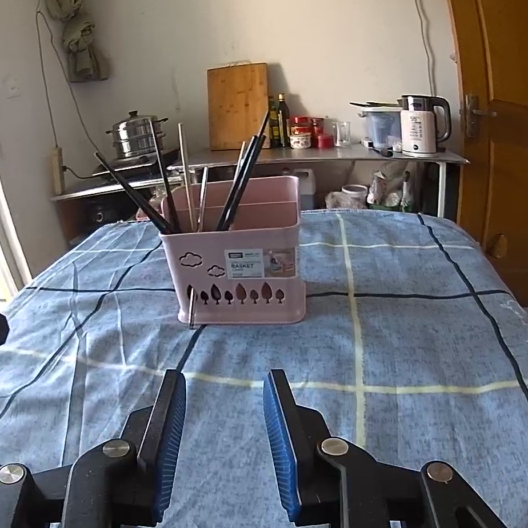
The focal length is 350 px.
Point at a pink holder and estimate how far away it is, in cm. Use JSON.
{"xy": [244, 271], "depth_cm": 36.4}
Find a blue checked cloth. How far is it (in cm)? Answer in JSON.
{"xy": [422, 367], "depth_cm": 27.7}
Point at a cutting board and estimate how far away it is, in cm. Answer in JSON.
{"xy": [238, 91], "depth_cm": 150.7}
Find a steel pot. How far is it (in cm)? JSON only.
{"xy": [133, 142], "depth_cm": 148.4}
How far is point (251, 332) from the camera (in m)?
0.371
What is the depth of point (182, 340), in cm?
37.4
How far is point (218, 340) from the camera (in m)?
0.365
